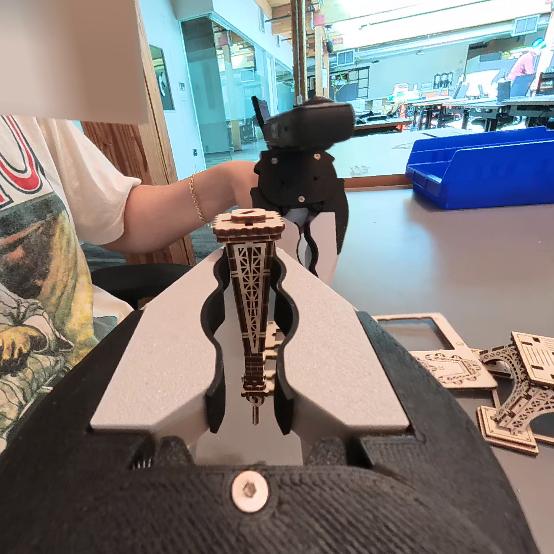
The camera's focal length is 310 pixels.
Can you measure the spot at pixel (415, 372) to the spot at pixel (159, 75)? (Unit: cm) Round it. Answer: Approximately 528 centimeters
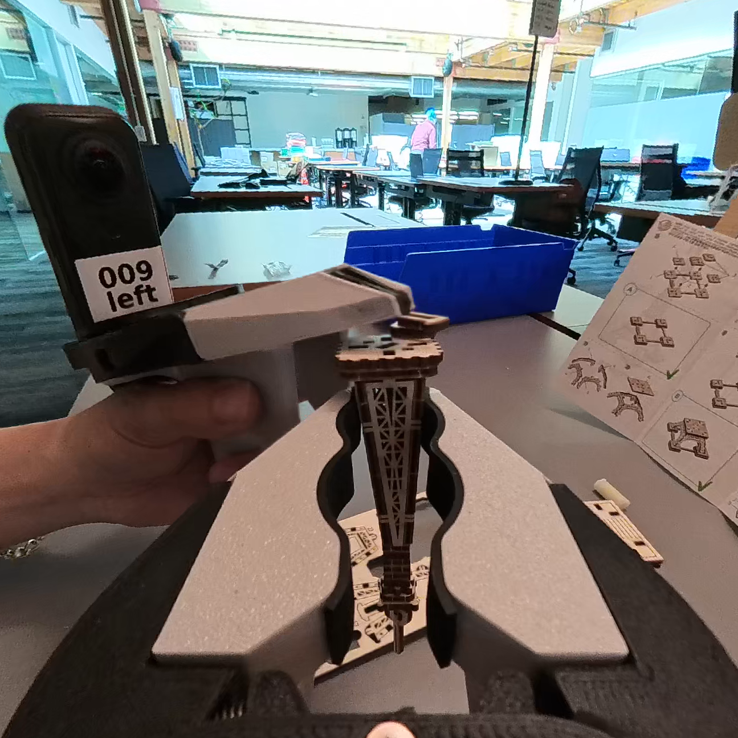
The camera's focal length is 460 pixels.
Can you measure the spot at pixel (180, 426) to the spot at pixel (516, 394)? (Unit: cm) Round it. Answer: Approximately 36 centimeters
